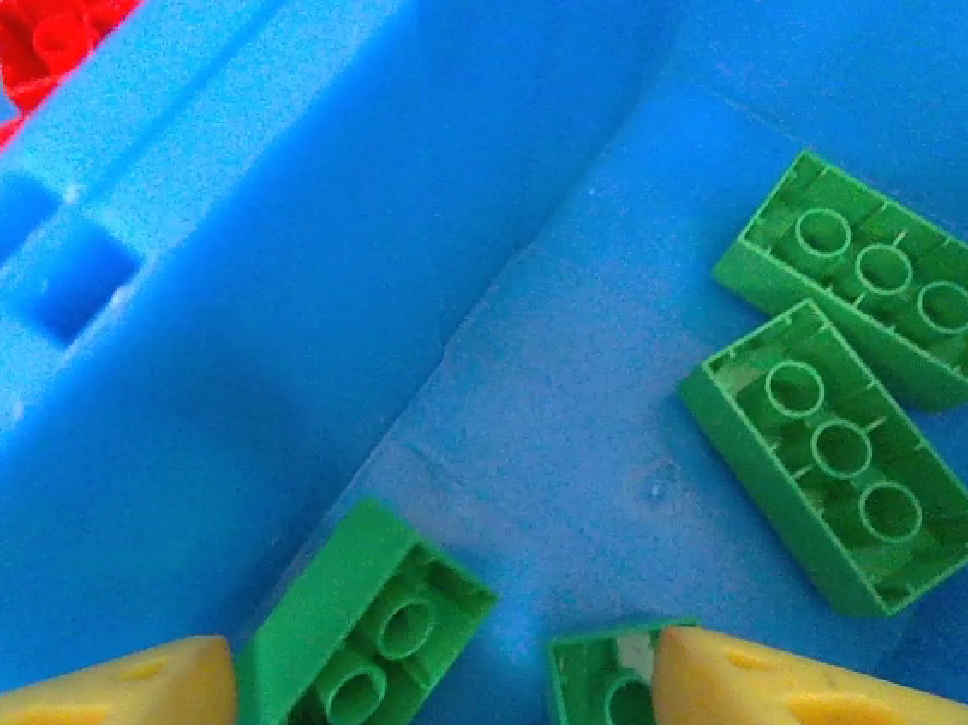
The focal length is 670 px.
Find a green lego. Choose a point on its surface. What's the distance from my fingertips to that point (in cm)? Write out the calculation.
Where the fingertips would meet: at (445, 665), depth ≈ 9.3 cm
Green lego: at (372, 624), depth ≈ 12.7 cm
Ahead = object depth − fingertip depth = 12.7 − 9.3 = 3.4 cm
Right of the fingertips ≈ -1.3 cm
Down from the fingertips ≈ 0.5 cm
Distance = √(ahead² + right² + down²) = √(3.4² + (-1.3)² + 0.5²) = 3.7 cm
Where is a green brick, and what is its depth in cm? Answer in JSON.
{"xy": [893, 281], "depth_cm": 15.7}
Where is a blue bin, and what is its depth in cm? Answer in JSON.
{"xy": [310, 256], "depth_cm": 8.5}
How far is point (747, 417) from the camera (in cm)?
15.4
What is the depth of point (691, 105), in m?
0.19
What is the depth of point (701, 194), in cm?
18.4
